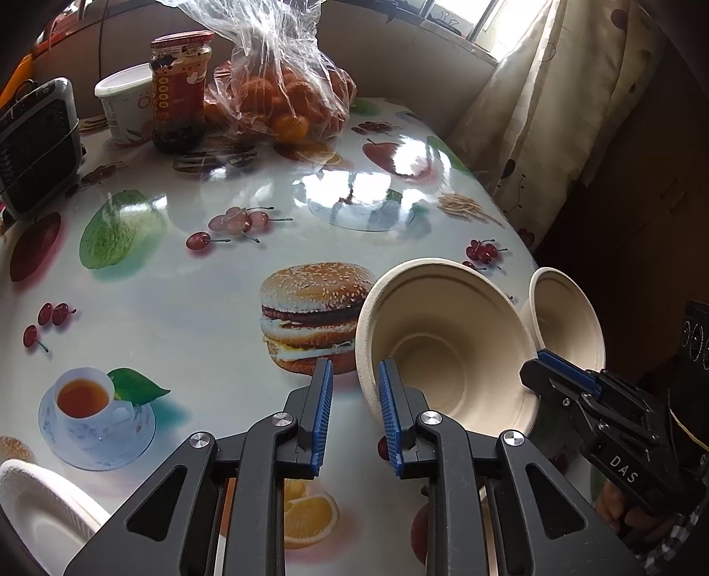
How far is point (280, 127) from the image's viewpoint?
249 millimetres

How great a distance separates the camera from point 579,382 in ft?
0.406

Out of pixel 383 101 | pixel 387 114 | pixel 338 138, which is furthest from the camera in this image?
pixel 383 101

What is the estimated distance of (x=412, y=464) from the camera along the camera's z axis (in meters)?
0.064

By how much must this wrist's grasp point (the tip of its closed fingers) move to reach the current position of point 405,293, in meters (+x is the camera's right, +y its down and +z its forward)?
(0.032, -0.037, 0.033)

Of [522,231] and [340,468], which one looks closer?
[340,468]

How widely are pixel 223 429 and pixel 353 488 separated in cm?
8.2

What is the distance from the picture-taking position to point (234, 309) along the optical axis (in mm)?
164

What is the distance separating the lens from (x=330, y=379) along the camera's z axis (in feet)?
0.355

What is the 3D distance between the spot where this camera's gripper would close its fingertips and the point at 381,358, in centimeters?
4.1

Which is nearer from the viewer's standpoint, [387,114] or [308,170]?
[308,170]

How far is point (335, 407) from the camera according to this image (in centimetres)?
15.4

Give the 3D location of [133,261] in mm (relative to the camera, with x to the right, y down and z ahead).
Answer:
(-163, -27, 153)

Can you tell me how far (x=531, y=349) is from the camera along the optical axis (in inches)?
6.01

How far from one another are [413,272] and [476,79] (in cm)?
64.3

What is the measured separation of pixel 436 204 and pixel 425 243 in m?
0.073

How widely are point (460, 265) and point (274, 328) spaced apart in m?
0.129

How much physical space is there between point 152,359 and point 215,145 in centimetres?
23.6

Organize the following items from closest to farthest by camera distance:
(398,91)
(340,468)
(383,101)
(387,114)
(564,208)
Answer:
(340,468) < (387,114) < (383,101) < (398,91) < (564,208)

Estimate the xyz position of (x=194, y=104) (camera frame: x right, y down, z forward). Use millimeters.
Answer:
(-161, -196, 190)

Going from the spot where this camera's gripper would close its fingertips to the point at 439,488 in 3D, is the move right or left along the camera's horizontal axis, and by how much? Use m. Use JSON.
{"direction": "right", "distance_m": 0.021}

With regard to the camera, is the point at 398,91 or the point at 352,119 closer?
the point at 352,119

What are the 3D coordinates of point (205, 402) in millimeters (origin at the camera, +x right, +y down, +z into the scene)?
(-84, 60, 131)

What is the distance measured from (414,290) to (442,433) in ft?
0.353

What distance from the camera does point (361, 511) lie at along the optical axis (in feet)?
0.409

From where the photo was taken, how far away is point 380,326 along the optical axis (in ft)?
0.509

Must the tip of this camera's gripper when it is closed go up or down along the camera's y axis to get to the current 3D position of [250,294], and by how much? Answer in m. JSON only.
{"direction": "up", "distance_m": 0.037}
